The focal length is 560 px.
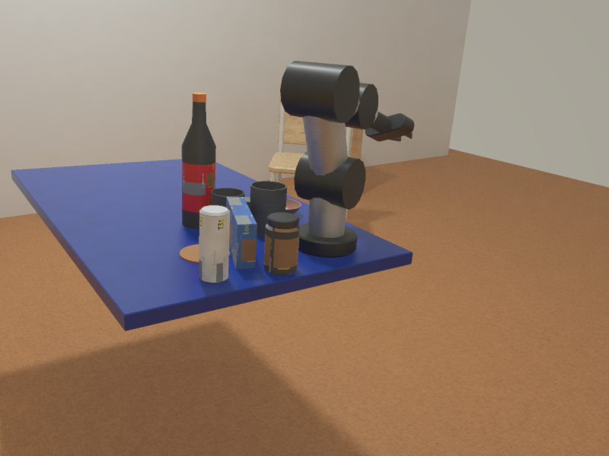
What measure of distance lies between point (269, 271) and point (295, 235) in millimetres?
87

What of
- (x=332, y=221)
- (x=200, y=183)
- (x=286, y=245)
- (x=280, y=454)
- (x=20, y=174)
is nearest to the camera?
(x=286, y=245)

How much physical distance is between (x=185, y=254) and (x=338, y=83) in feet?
1.469

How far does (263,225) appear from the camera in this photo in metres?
1.253

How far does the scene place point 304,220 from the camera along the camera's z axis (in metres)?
1.399

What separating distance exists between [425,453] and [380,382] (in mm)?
344

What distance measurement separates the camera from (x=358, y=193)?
118.1 centimetres

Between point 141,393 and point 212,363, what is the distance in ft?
0.887

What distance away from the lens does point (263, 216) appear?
1.246 metres

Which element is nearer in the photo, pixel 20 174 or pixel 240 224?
pixel 240 224

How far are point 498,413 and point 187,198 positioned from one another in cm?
120.3

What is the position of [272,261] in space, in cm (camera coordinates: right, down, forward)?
(-6.1, 6.4, 104.9)

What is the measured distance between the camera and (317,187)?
113.9 centimetres

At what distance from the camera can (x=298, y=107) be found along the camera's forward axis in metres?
1.048

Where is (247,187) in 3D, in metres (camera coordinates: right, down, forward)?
(-0.169, -0.122, 1.666)

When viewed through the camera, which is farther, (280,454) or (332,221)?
(280,454)

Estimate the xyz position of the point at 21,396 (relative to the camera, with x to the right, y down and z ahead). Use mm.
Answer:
(-855, 510, 1687)

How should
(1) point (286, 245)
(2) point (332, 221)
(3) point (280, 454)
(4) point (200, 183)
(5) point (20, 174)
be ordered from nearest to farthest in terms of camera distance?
(1) point (286, 245) → (2) point (332, 221) → (4) point (200, 183) → (3) point (280, 454) → (5) point (20, 174)

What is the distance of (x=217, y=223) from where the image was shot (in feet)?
3.167

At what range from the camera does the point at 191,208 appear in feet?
4.153

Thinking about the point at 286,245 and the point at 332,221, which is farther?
the point at 332,221

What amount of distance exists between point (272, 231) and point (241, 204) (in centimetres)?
16.3

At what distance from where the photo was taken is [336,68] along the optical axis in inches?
39.70
